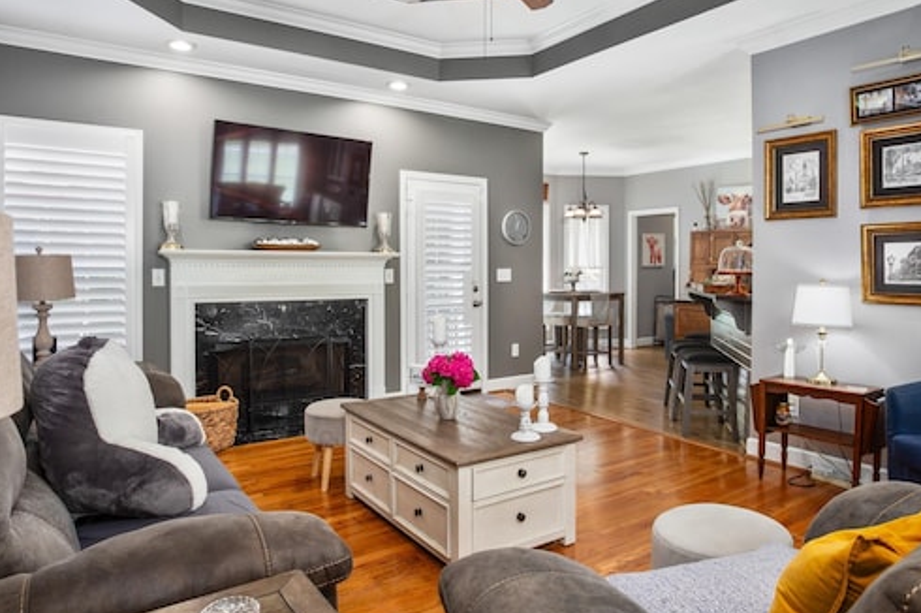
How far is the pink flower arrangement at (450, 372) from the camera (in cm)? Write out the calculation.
Opposite edges: (420, 374), (480, 374)
Real size ≈ 28.2 cm
Size in pixels = 480 − 420 = 60 px
Focal length ≈ 620 px
Depth = focal length × real size / size in pixels = 620 × 28.2 / 60 = 291.4 cm
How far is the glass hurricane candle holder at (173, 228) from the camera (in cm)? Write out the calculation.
Opposite edges: (171, 199), (171, 250)
Real size ≈ 34.5 cm
Size in pixels = 250 − 199 = 51 px
Depth = focal length × real size / size in pixels = 620 × 34.5 / 51 = 419.4 cm
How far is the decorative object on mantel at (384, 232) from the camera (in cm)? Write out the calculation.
Opposite edges: (383, 211), (385, 253)
Real size ≈ 34.8 cm
Size in pixels = √((385 − 383)² + (253 − 211)²) = 42 px
Depth = focal length × real size / size in pixels = 620 × 34.8 / 42 = 513.7 cm
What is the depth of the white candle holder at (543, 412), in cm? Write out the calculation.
Opposite edges: (536, 385), (547, 433)
Real size ≈ 22.5 cm
Size in pixels = √((547 − 536)² + (433 − 385)²) = 49 px
Depth = focal length × real size / size in pixels = 620 × 22.5 / 49 = 284.7 cm
